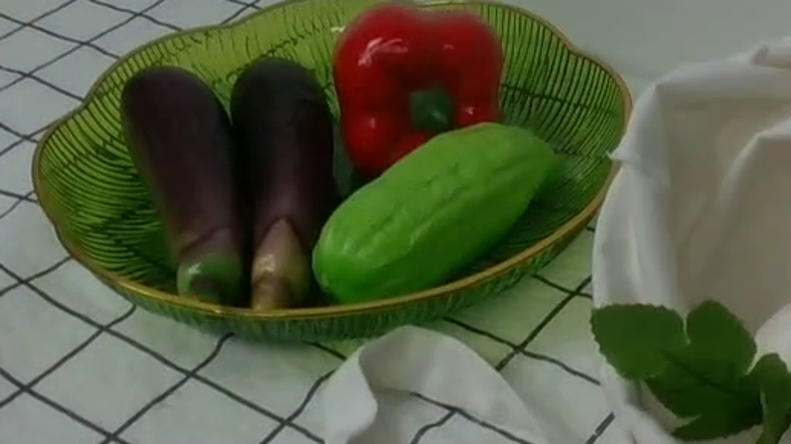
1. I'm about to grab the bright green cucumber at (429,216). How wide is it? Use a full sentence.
From the image, the width of the bright green cucumber at (429,216) is estimated at 1.8 inches.
